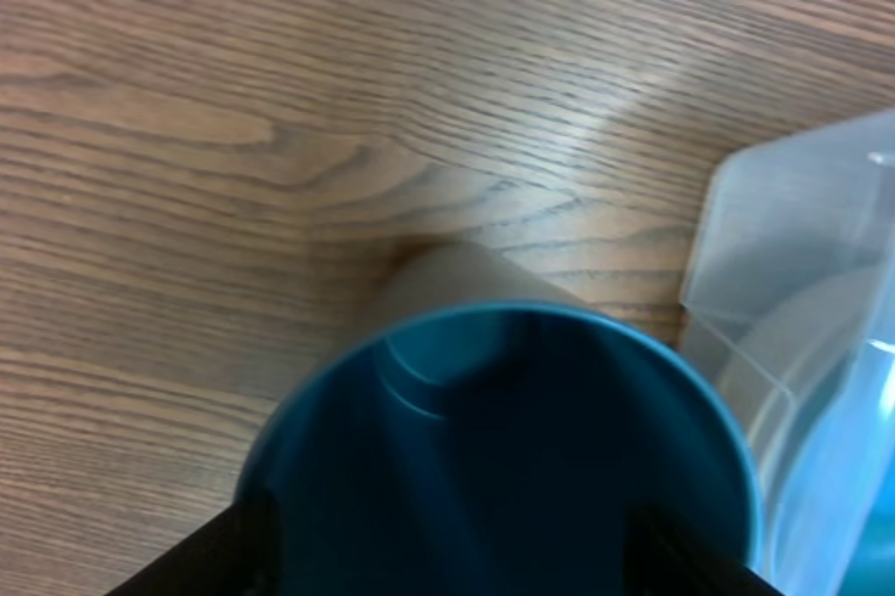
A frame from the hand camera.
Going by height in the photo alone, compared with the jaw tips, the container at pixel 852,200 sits higher.
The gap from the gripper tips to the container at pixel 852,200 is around 230 millimetres.
